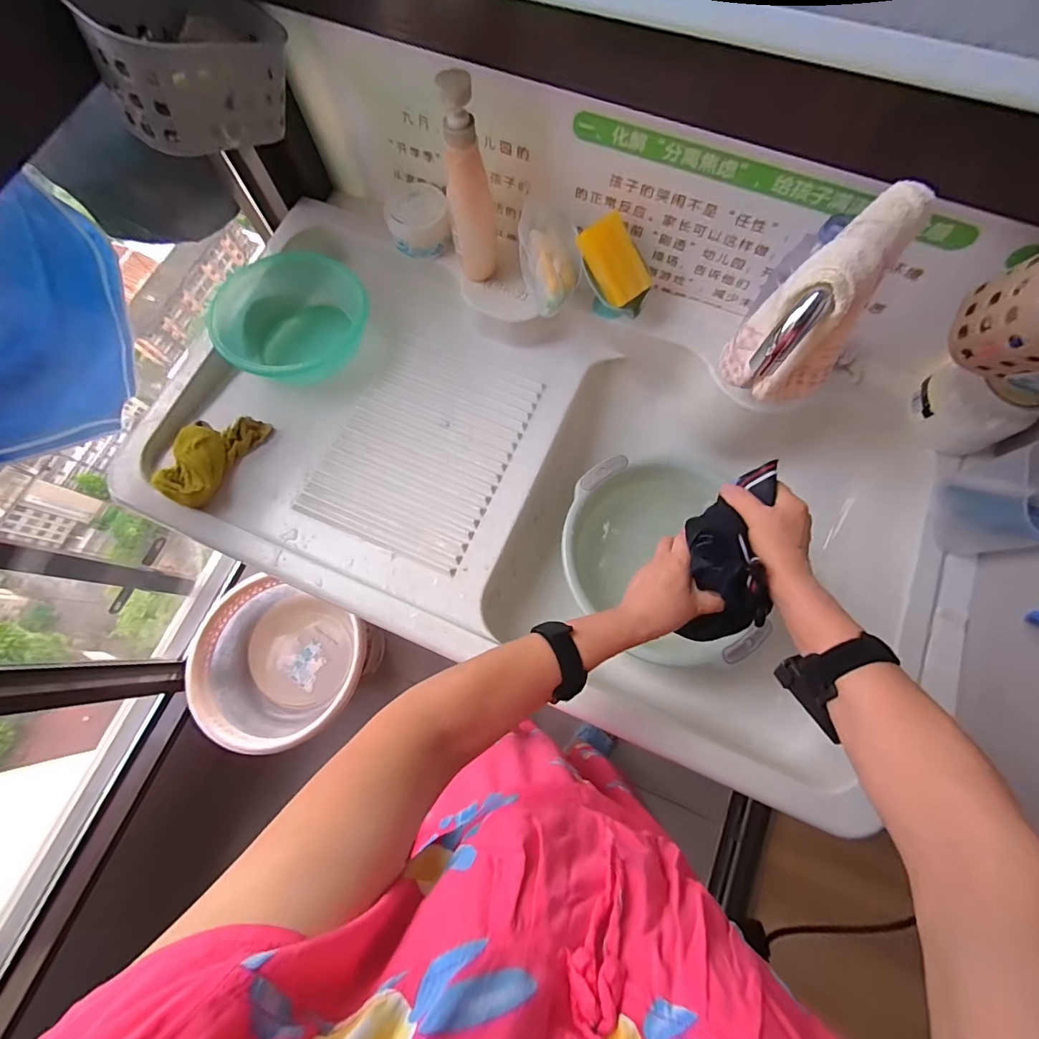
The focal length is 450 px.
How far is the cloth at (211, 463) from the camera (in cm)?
63.6
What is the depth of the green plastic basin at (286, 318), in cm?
70.6
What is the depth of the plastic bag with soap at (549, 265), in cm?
64.3
